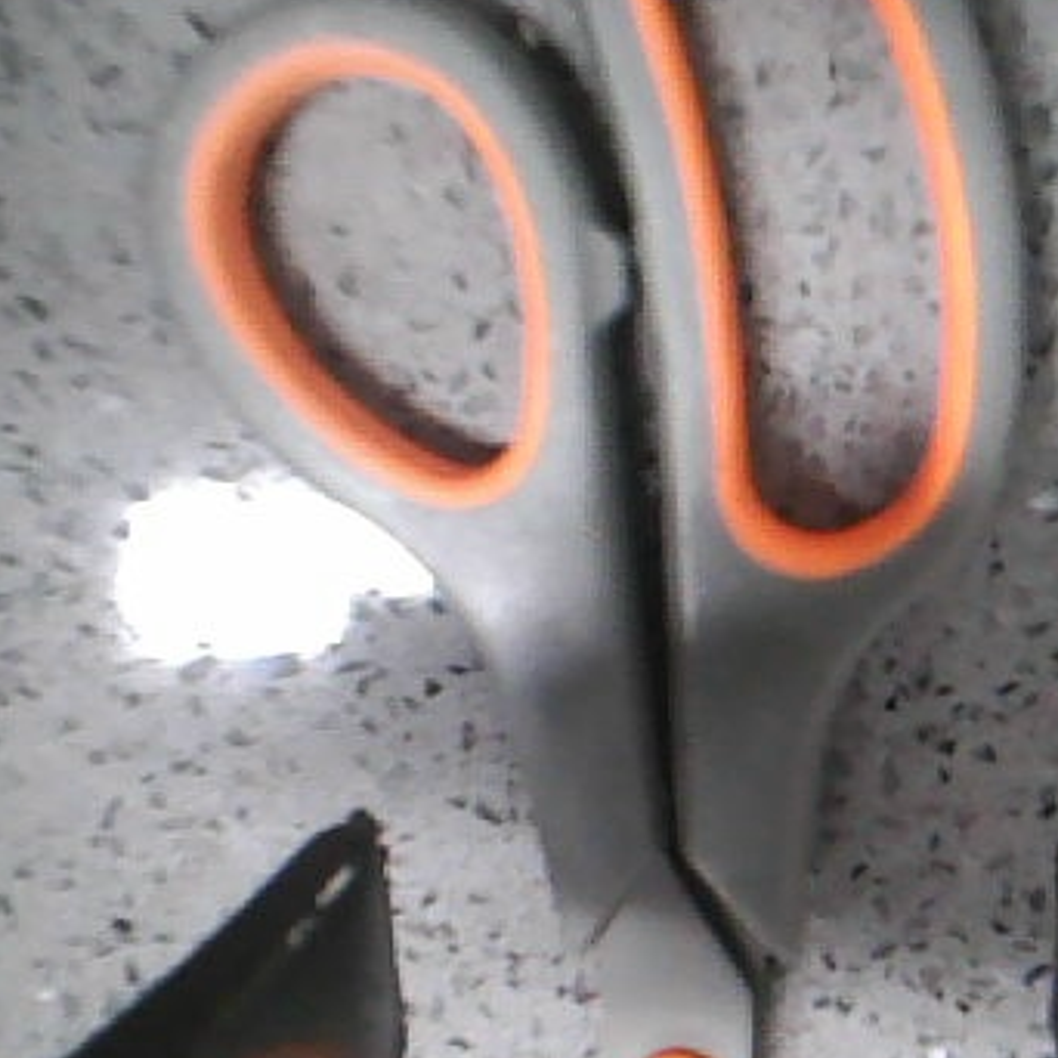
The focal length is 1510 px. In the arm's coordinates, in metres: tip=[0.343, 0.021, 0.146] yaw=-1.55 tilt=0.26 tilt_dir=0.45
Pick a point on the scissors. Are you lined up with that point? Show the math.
Scissors: pixel (666, 740)
Going straight down, the gripper lands at: (760, 814)
Error right in the picture: about -0.009 m
Error up in the picture: about 0.006 m
Picture right, in the arm's axes = (cos(yaw), sin(yaw)) = (cos(-1.55), sin(-1.55)) = (0.021, -1.000)
Picture up, in the arm's axes = (-sin(yaw), cos(yaw)) = (1.000, 0.021)
Move = error right * picture right + error up * picture up = -0.009 * (0.021, -1.000) + 0.006 * (1.000, 0.021) = (0.006, 0.009) m
Target = tip + move = (0.343, 0.021) + (0.006, 0.009) = (0.349, 0.030) m
Distance to move = sqrt(0.006^2 + 0.009^2) = 0.011 m
Lined up (within 0.02 m)? 0.011 < 0.02, so yes
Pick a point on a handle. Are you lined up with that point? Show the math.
Handle: pixel (778, 601)
Going straight down, the gripper lands at: (760, 814)
Error right in the picture: about 0.002 m
Error up in the picture: about 0.021 m
Picture right, in the arm's axes = (cos(yaw), sin(yaw)) = (cos(-1.55), sin(-1.55)) = (0.021, -1.000)
Picture up, in the arm's axes = (-sin(yaw), cos(yaw)) = (1.000, 0.021)
Move = error right * picture right + error up * picture up = 0.002 * (0.021, -1.000) + 0.021 * (1.000, 0.021) = (0.021, -0.002) m
Target = tip + move = (0.343, 0.021) + (0.021, -0.002) = (0.364, 0.019) m
Distance to move = sqrt(0.021^2 + (-0.002)^2) = 0.021 m
Lined up (within 0.02 m)? 0.021 >= 0.02, so no
